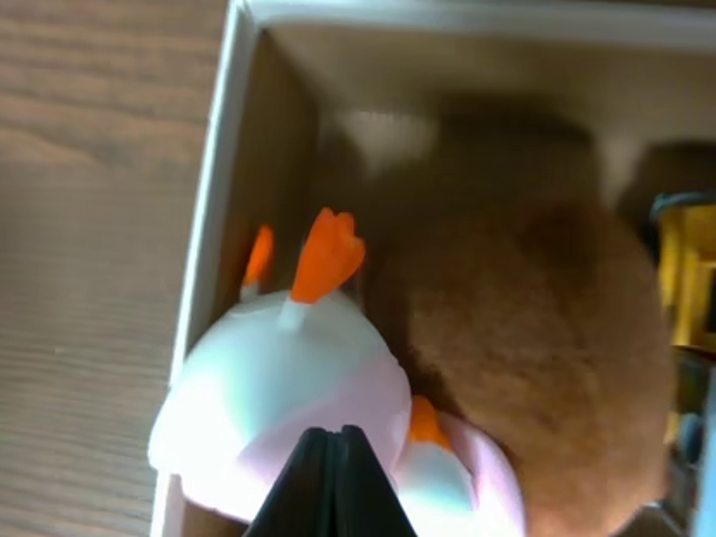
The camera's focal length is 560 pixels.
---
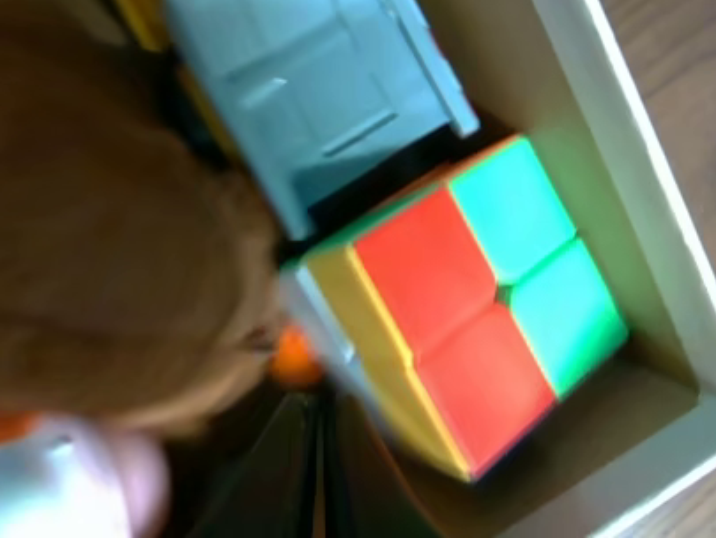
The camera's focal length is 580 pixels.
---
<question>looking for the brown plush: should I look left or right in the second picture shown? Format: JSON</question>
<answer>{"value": "left"}</answer>
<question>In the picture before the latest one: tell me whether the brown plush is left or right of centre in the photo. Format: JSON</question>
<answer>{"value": "right"}</answer>
